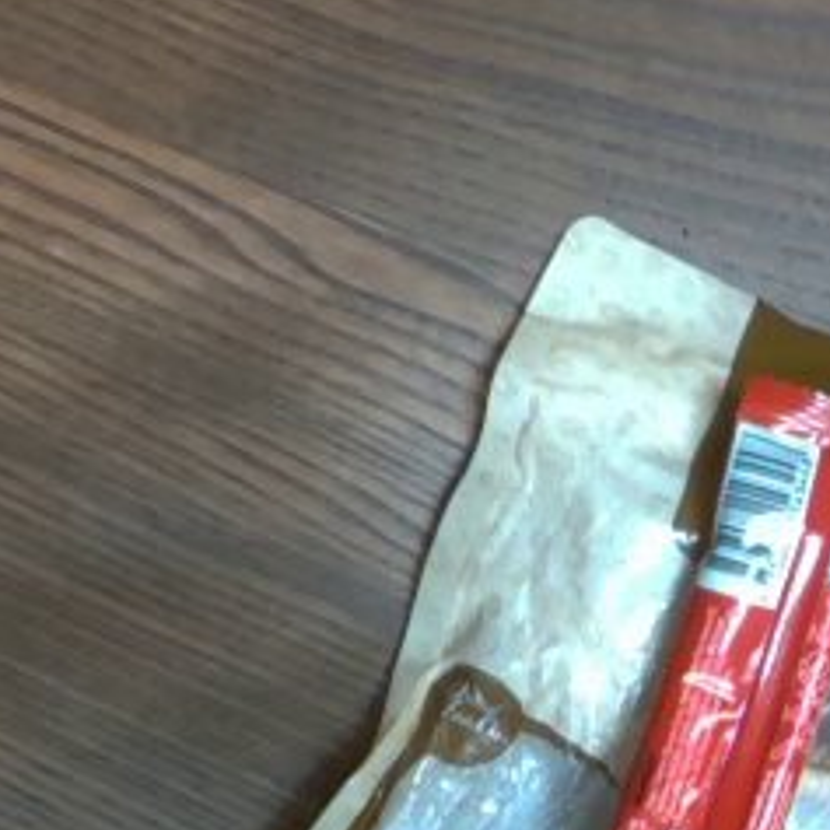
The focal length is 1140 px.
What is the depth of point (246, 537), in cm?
25.7
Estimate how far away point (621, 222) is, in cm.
25.3
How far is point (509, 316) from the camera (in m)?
0.25
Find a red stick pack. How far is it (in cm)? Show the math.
Pixel: (824, 457)
Opposite edges: (659, 694), (808, 747)
Span in pixels = sqrt((808 - 659)^2 + (747 - 694)^2) = 158 px
Real span: about 2.8 cm
Distance from the camera = focal length * real span / span in pixels = 1140 * 2.8 / 158 = 20.2 cm
